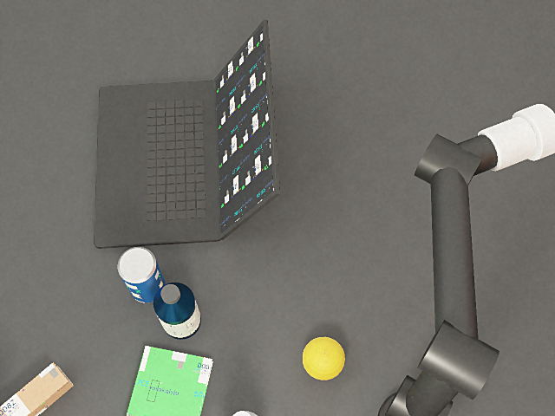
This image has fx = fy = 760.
Do you think the bottle at (x=177, y=310) or the laptop at (x=187, y=154) is closer to the camera?
=> The bottle
What is the direct line distance between the bottle at (x=177, y=310) and the laptop at (x=187, y=154)? No need to be exact. Spell it out.
=> Thirty-seven centimetres
The surface at (x=135, y=165) or the surface at (x=132, y=412): which one is nearer the camera?
=> The surface at (x=132, y=412)
Which is nearer to the camera, would you say: the surface at (x=205, y=172) or the can at (x=140, y=274)?
=> The can at (x=140, y=274)
Camera distance of the surface at (x=252, y=8)? No need to be exact. Spell it out.
=> One hundred sixty-seven centimetres
distance the can at (x=140, y=274) and the surface at (x=205, y=172)
No need to be exact. Spell it out.
=> Twenty-nine centimetres
How far away does the surface at (x=287, y=12) sit from the point where this was shot? No need to be exact. Spell it out.
=> One hundred sixty-seven centimetres
What distance separates the surface at (x=350, y=339) from the surface at (x=287, y=12)? No need to be exact. Spell it out.
=> Seventy-three centimetres
